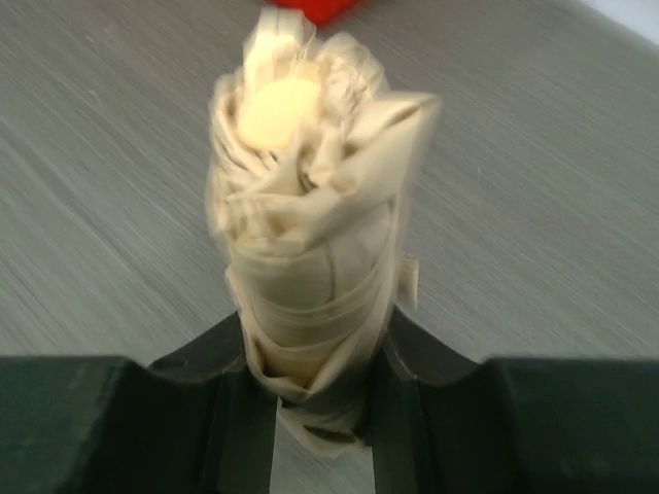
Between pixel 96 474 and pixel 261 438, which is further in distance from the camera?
pixel 261 438

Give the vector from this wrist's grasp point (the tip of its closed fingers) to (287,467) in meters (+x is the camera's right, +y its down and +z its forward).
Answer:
(-0.019, 0.093, 0.051)

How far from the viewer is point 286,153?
0.07 meters

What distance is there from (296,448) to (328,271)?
0.17m

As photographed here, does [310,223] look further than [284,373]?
No

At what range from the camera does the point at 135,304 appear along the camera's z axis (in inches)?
9.13

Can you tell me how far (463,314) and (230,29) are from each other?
12.52 inches

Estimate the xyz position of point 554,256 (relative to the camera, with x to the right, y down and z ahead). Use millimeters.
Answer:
(157, 7, 282)

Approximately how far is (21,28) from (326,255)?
41.2 cm

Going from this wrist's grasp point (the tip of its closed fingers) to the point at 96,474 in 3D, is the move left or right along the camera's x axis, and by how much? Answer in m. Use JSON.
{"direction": "left", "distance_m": 0.019}

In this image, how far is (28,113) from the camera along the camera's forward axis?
11.45 inches

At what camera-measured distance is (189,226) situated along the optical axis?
261 mm

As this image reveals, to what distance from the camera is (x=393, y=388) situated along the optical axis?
8.0 cm

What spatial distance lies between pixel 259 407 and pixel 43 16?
0.41 metres

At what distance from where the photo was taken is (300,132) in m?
0.07

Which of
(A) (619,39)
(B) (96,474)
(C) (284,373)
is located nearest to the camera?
(B) (96,474)

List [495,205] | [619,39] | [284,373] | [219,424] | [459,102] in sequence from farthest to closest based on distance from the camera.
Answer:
[619,39] → [459,102] → [495,205] → [284,373] → [219,424]

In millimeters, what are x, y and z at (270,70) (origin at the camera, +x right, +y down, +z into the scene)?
(-13, -38, 86)

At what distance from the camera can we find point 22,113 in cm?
29.0

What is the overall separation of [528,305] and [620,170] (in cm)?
16.6

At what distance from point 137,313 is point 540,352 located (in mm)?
241

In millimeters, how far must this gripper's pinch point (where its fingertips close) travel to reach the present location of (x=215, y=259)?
123

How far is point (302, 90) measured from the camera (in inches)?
3.23

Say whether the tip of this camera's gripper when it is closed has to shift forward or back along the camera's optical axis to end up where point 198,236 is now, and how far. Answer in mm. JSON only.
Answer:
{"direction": "forward", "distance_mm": 109}

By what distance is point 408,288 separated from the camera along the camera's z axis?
25.2cm

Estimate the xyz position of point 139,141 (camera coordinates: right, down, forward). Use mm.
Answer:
(-139, -76, 290)
